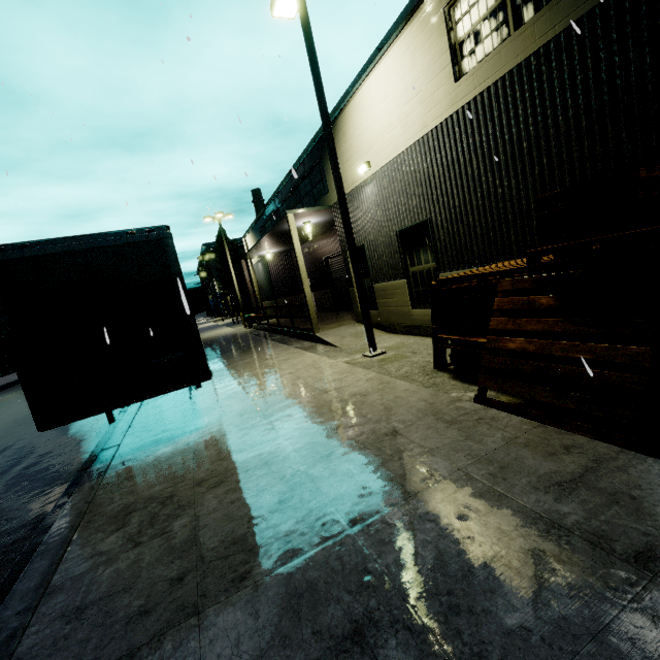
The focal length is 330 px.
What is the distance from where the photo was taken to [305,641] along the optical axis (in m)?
2.00

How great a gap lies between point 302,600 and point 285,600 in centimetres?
13

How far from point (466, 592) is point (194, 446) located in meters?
4.47

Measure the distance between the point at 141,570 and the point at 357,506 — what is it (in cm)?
196

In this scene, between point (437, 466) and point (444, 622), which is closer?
point (444, 622)

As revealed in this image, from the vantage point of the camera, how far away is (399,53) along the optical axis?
8.34 meters

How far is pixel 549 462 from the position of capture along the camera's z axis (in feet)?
10.1

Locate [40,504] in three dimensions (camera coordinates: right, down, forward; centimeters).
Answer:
(-446, 270, 509)

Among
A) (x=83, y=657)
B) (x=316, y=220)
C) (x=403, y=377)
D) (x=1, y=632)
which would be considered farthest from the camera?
(x=316, y=220)

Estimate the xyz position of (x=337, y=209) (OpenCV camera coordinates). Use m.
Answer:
(0.31, -4.84, 13.29)

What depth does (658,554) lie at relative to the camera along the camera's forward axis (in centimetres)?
205

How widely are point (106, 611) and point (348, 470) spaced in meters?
2.32

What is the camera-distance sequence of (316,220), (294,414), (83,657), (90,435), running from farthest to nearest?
(316,220) → (90,435) → (294,414) → (83,657)

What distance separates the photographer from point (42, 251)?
5.05m

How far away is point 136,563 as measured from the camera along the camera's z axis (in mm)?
2986

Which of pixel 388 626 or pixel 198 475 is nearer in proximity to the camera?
pixel 388 626

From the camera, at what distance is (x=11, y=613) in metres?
2.71

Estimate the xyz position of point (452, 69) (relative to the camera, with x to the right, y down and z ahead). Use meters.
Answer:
(2.65, -5.64, 7.15)

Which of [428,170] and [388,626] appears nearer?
[388,626]

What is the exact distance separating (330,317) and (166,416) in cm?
1232

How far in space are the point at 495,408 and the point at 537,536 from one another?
7.81ft

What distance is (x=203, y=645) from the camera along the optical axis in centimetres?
212

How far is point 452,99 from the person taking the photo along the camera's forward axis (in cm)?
734
